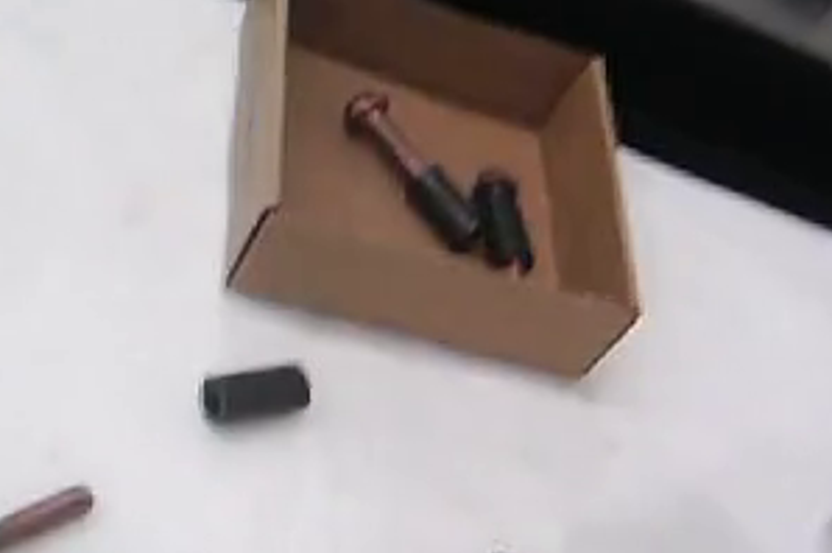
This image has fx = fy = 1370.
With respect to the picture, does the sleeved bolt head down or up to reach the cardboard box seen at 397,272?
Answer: down
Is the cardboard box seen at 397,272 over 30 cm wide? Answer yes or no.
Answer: no
